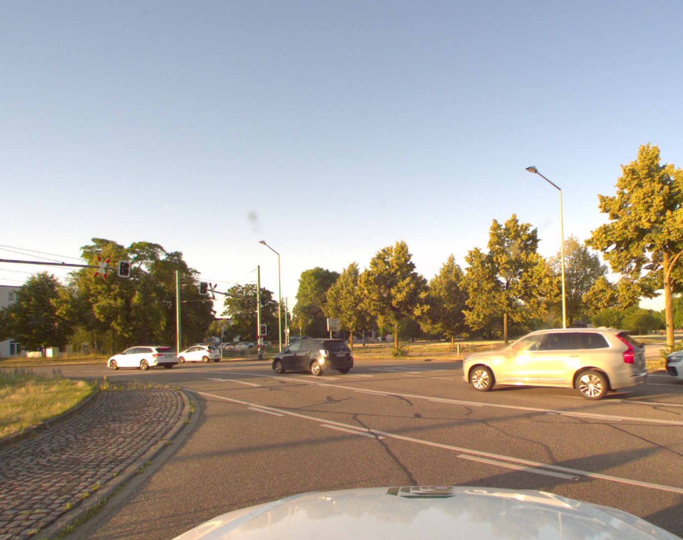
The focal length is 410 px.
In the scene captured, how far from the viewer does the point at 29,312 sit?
51.2 m

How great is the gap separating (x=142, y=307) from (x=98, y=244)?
40.7 ft

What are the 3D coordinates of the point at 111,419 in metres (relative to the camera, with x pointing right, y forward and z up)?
(-4.15, 8.10, -2.77)

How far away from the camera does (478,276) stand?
23998 mm

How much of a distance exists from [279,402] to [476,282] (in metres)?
21.4

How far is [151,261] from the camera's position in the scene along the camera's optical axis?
51.4 metres

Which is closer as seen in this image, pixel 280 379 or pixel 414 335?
pixel 280 379

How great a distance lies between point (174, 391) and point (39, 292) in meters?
48.8

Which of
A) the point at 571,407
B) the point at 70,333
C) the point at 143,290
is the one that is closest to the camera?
the point at 571,407

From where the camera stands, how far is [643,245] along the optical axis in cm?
1699

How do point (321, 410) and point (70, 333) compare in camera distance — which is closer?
point (321, 410)

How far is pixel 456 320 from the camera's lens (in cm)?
3657

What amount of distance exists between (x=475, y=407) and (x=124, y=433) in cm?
635

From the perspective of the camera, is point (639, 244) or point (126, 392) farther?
point (639, 244)

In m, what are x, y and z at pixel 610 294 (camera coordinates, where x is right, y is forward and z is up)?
(13.49, 18.45, -1.04)

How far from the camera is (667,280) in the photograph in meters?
16.9

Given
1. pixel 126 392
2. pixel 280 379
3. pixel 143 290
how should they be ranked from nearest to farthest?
1. pixel 126 392
2. pixel 280 379
3. pixel 143 290

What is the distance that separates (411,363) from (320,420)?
18869 mm

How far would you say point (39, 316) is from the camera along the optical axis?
5152 centimetres

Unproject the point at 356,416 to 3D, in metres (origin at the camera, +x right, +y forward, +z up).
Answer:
(0.32, 7.74, -2.82)

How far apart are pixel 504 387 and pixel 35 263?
23929mm

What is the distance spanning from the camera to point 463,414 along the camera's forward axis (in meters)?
7.38

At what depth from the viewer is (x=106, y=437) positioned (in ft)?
21.5
